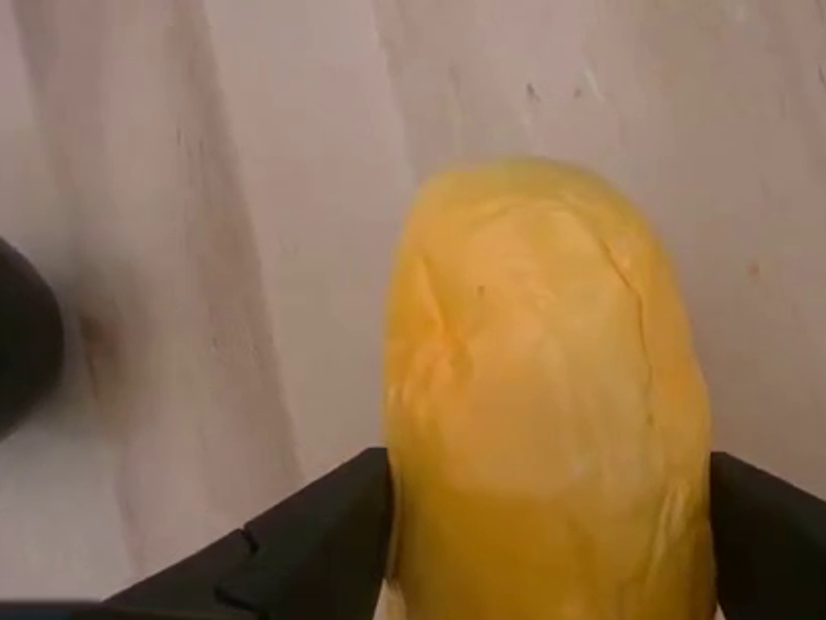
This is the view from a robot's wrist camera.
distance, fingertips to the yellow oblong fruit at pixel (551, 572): 22 mm.
